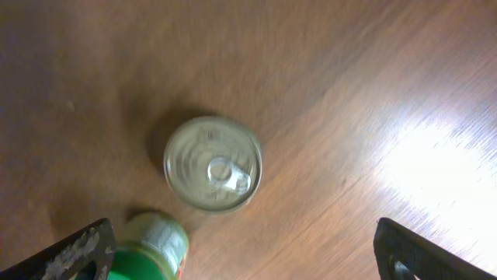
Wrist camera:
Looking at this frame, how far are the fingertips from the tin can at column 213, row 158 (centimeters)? about 10.3 cm
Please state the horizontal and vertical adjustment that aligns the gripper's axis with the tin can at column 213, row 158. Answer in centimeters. left 2.6 cm, down 2.2 cm
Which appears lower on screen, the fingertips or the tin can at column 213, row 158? the fingertips
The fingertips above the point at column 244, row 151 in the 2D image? no
